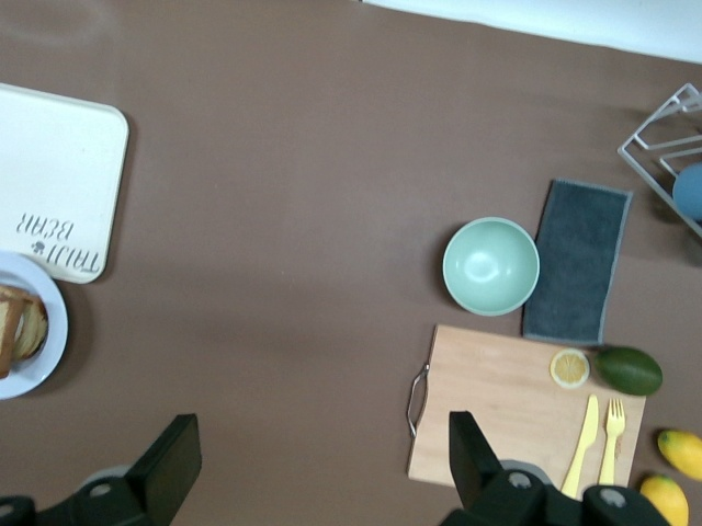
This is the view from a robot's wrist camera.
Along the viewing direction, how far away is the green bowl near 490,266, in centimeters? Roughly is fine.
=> around 62 centimeters
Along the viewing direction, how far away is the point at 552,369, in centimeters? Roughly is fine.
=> around 62 centimeters
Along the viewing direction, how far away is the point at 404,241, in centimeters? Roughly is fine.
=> around 63 centimeters
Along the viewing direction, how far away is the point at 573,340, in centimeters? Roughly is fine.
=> around 63 centimeters
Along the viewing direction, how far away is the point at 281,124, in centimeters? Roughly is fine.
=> around 62 centimeters
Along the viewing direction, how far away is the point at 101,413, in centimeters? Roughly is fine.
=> around 64 centimeters
